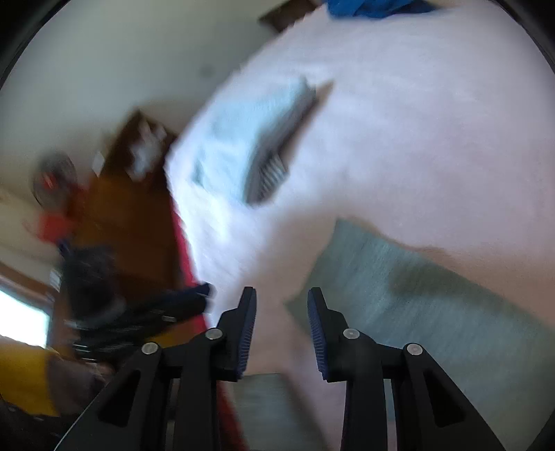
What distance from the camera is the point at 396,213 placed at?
0.13 m

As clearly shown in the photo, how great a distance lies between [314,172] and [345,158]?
3.3cm

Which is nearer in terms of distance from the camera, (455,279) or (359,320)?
(455,279)

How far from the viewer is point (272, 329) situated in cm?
16.1

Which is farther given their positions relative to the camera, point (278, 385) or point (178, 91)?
point (178, 91)

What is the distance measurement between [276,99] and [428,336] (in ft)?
0.94

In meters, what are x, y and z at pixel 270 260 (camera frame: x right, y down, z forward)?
(-0.010, 0.019, 0.188)

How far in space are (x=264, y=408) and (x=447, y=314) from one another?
0.506 feet

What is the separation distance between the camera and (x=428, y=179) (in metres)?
0.12

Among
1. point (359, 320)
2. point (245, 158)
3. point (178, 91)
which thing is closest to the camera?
point (359, 320)

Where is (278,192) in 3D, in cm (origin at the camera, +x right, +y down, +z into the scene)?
(-0.2, -4.5, 21.1)

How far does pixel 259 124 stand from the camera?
0.745 feet

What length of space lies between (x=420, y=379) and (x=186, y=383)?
79 millimetres

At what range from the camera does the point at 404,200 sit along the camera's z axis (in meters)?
0.13

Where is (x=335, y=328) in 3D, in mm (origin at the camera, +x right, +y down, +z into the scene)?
(23, 38, 83)

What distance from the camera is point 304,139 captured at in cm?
21.8

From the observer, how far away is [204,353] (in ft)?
0.23

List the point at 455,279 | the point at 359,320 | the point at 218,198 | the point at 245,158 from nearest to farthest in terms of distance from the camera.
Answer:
the point at 455,279, the point at 359,320, the point at 245,158, the point at 218,198

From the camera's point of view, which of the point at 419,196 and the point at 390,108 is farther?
the point at 390,108

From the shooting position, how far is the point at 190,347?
72mm

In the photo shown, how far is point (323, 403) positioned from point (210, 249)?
202mm

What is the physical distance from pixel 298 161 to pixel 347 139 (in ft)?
0.18

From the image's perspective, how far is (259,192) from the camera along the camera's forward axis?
22.8 centimetres
